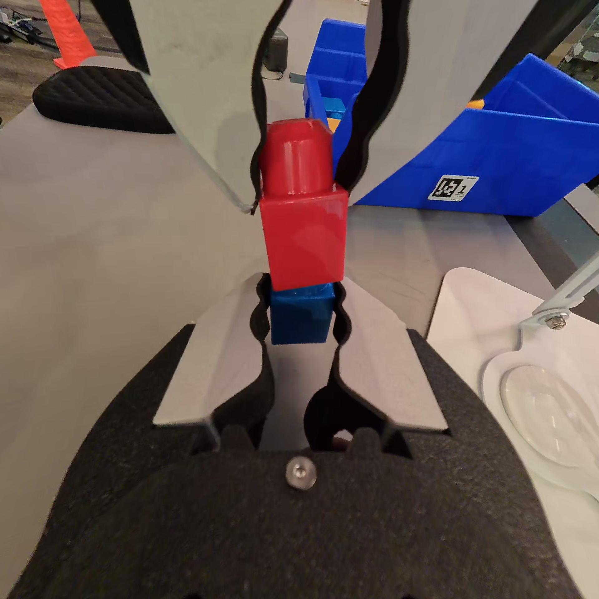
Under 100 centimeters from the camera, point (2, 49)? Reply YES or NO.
NO
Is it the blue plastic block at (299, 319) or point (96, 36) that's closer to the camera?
blue plastic block at (299, 319)
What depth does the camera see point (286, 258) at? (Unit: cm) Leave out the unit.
9.8
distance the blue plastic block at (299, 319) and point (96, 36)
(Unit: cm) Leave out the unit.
377.7
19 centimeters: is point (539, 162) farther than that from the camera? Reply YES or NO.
YES
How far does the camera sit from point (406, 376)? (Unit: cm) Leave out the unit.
7.4
